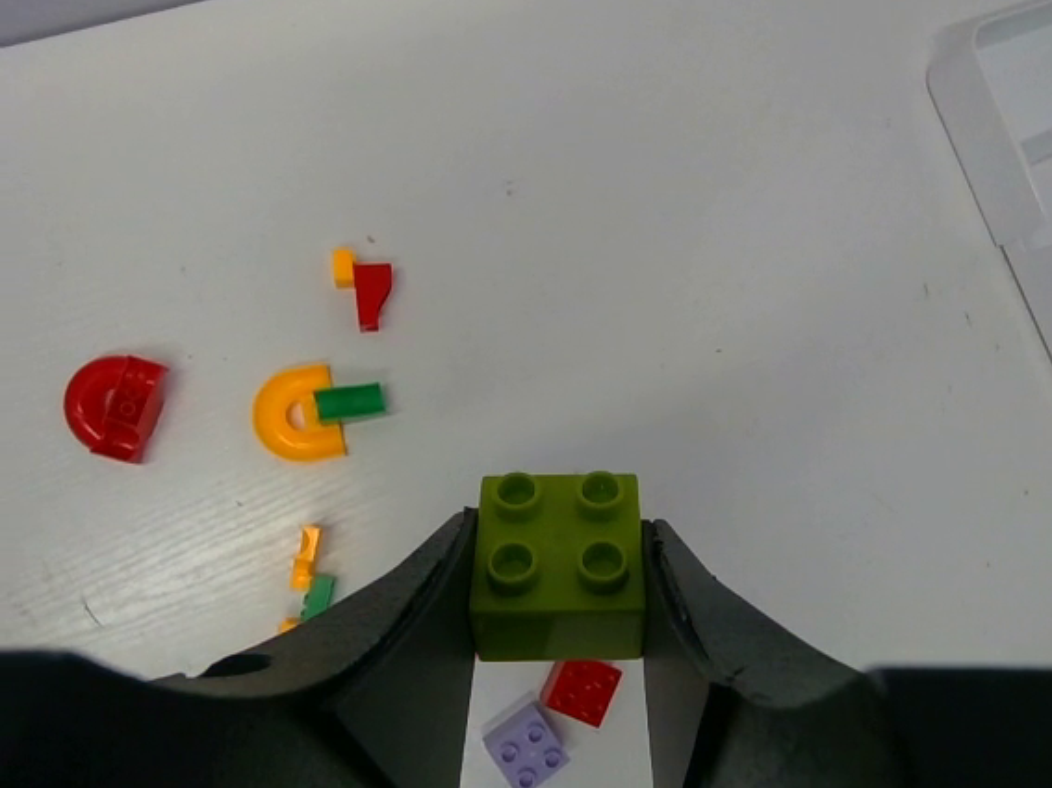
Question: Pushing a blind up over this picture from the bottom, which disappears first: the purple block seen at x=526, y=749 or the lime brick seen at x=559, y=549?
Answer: the purple block

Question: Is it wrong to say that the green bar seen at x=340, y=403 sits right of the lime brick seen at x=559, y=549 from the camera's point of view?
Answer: yes

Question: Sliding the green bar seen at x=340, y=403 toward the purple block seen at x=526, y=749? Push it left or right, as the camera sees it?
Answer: right

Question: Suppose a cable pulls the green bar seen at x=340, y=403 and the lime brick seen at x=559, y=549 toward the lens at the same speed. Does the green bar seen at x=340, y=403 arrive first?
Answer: no

